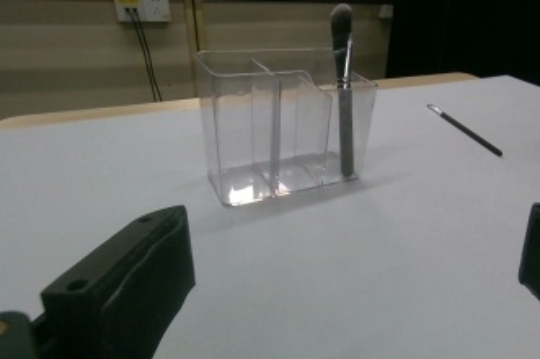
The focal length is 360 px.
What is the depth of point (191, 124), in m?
0.385
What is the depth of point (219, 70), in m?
0.259
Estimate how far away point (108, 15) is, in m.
1.180
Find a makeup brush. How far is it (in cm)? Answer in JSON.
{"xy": [341, 41], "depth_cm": 29.6}
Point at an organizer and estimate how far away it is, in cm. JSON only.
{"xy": [270, 92], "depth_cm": 23.4}
